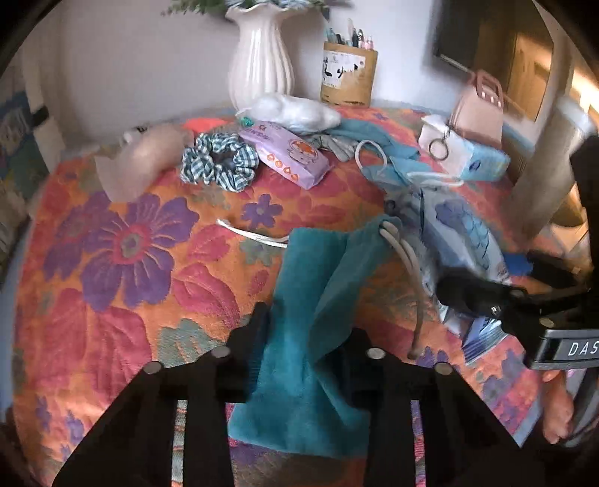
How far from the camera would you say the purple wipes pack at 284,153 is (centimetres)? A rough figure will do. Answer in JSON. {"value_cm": 18}
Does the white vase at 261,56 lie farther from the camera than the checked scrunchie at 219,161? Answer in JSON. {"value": true}
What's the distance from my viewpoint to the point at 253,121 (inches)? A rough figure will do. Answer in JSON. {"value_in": 8}
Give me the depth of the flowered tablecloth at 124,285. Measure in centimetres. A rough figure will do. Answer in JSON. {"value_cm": 13}
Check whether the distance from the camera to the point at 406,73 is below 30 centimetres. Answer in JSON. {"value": false}
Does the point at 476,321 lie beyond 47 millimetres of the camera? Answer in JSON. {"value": true}
